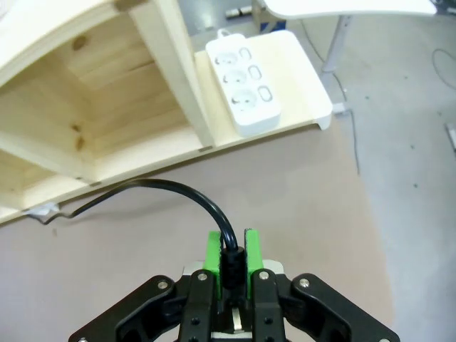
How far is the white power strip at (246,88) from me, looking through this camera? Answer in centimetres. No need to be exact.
37 centimetres
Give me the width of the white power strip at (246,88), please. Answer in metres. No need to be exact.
0.07 metres
